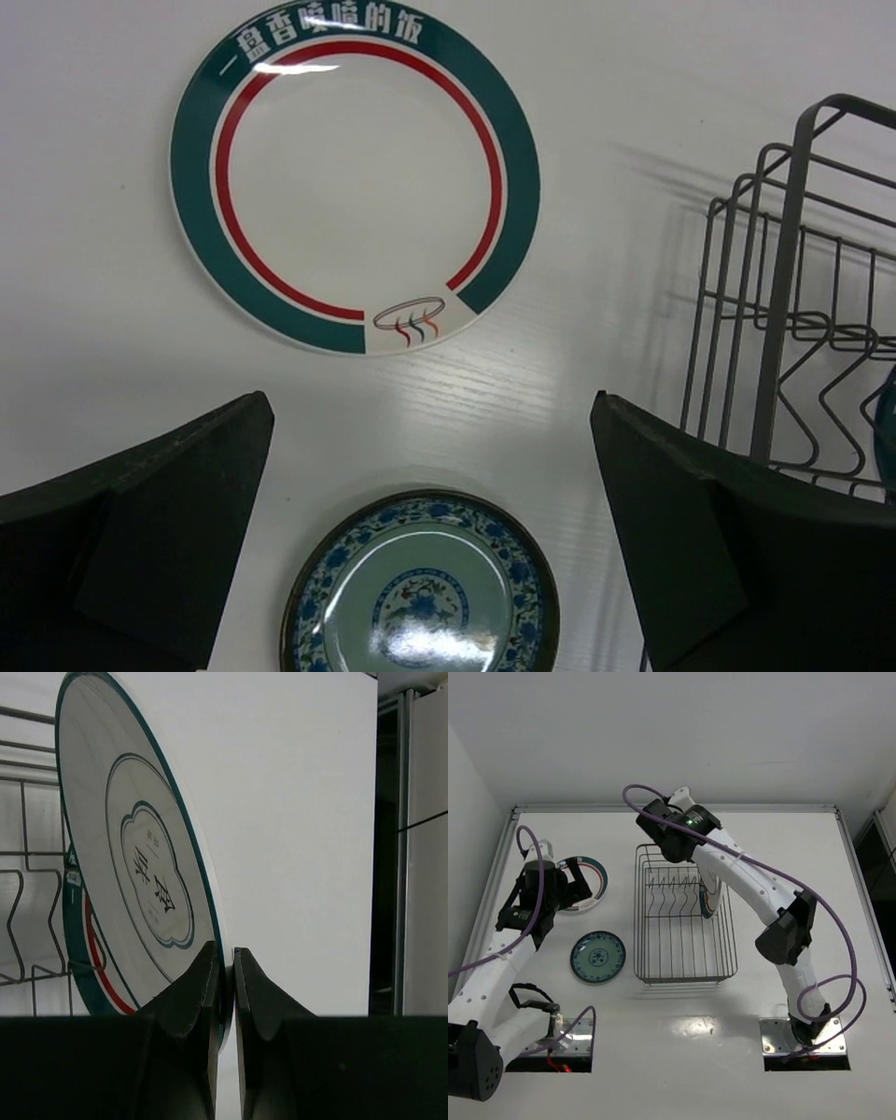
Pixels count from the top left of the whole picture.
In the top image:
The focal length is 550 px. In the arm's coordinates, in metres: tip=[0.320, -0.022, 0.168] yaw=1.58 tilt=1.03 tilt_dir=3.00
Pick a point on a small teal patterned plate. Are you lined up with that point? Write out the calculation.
Small teal patterned plate: pixel (421, 588)
Going straight down, the gripper lands at: (367, 409)
Error right in the picture ≈ 0.030 m
Error up in the picture ≈ -0.097 m
Picture right, in the arm's axes = (cos(yaw), sin(yaw)) = (cos(1.58), sin(1.58)) = (-0.009, 1.000)
Picture up, in the arm's axes = (-sin(yaw), cos(yaw)) = (-1.000, -0.009)
Move = error right × picture right + error up × picture up = 0.030 × (-0.009, 1.000) + (-0.097) × (-1.000, -0.009) = (0.097, 0.031) m
Goal = tip + move = (0.320, -0.022) + (0.097, 0.031) = (0.417, 0.009) m
Distance to move = √(0.097² + 0.031²) = 0.102 m
Lined up (within 0.02 m)? 0.102 ≥ 0.02, so no
